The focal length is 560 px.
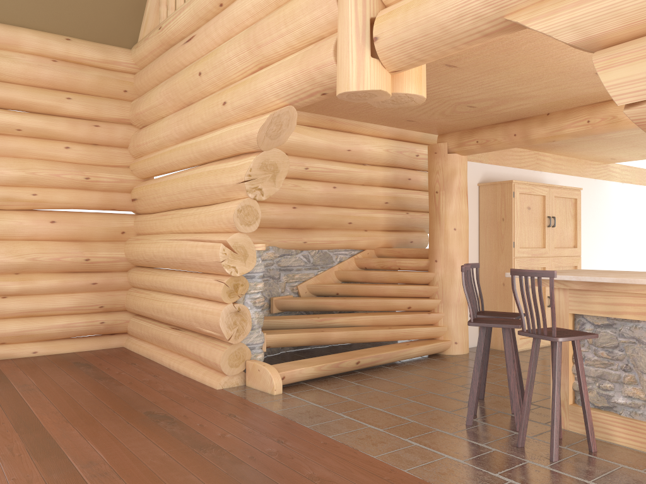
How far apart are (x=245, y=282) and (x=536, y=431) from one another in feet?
10.3

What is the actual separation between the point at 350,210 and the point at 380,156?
1006 millimetres

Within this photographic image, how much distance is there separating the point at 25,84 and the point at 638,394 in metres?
7.85

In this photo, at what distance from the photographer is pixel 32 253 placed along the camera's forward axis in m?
7.44

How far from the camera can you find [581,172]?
10002 millimetres

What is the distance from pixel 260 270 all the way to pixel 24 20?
4.79 metres

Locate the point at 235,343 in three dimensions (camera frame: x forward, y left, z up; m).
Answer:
(5.80, 0.91, -1.06)

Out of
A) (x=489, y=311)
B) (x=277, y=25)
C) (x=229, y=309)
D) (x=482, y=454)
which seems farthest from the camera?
(x=229, y=309)

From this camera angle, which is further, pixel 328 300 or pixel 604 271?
pixel 328 300

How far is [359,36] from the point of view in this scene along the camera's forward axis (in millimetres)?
3973

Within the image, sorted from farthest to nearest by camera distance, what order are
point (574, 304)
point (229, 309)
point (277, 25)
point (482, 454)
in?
point (229, 309)
point (277, 25)
point (574, 304)
point (482, 454)

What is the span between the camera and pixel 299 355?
7.55 meters

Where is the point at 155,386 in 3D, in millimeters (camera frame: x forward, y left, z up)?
(5925, 1774, -1527)

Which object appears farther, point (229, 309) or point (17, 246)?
point (17, 246)

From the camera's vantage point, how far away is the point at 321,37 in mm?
4634

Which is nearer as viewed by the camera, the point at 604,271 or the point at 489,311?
the point at 604,271

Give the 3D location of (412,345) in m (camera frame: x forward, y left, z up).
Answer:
(7.22, -1.16, -1.34)

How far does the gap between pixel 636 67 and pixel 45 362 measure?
7.13m

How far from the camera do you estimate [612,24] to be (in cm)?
265

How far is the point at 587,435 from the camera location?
4048 mm

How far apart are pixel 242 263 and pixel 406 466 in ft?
9.33

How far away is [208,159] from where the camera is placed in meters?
6.36

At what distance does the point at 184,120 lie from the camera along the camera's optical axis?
6.58 meters
